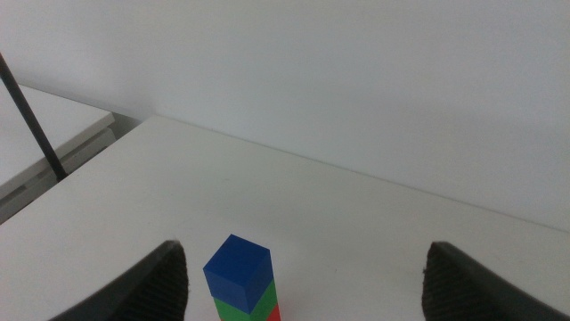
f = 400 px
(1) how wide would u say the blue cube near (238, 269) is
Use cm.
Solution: Approximately 6 cm.
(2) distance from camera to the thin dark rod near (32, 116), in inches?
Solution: 30 in from the camera.
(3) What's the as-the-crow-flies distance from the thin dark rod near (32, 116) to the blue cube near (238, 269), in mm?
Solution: The distance is about 586 mm.
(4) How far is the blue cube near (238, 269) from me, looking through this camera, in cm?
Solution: That's 39 cm.
